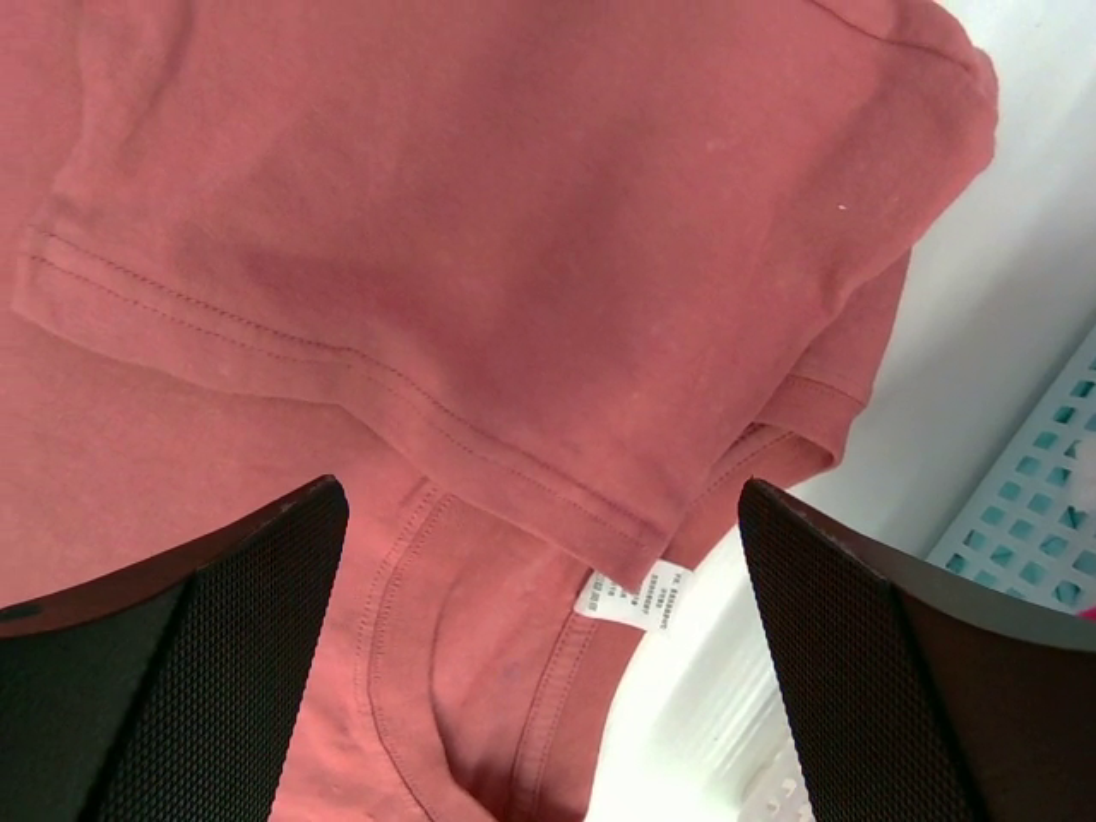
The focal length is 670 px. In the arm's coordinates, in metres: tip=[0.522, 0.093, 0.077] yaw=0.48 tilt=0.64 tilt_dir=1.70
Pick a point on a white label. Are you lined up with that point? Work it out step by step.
White label: pixel (648, 608)
Where the gripper would land if lowered vertically: (496, 424)
Gap right in the image ≈ 0.051 m
Gap up in the image ≈ -0.069 m
Image right, in the arm's axes = (cos(yaw), sin(yaw)) = (cos(0.48), sin(0.48)) = (0.887, 0.462)
Image up, in the arm's axes = (-sin(yaw), cos(yaw)) = (-0.462, 0.887)
Move = gap right * image right + gap up * image up = 0.051 * (0.887, 0.462) + (-0.069) * (-0.462, 0.887) = (0.077, -0.038) m
Target = tip + move = (0.522, 0.093) + (0.077, -0.038) = (0.599, 0.055) m
Distance to move = sqrt(0.077^2 + (-0.038)^2) = 0.086 m
Lined up (within 0.02 m)? 0.086 >= 0.02, so no
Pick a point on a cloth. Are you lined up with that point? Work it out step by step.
Cloth: pixel (542, 273)
Where the gripper would land if lowered vertically: (496, 424)
Gap right in the image ≈ 0.014 m
Gap up in the image ≈ 0.044 m
Image right, in the arm's axes = (cos(yaw), sin(yaw)) = (cos(0.48), sin(0.48)) = (0.887, 0.462)
Image up, in the arm's axes = (-sin(yaw), cos(yaw)) = (-0.462, 0.887)
Move = gap right * image right + gap up * image up = 0.014 * (0.887, 0.462) + 0.044 * (-0.462, 0.887) = (-0.008, 0.045) m
Target = tip + move = (0.522, 0.093) + (-0.008, 0.045) = (0.514, 0.138) m
Distance to move = sqrt((-0.008)^2 + 0.045^2) = 0.046 m
Lined up (within 0.02 m)? 0.046 >= 0.02, so no
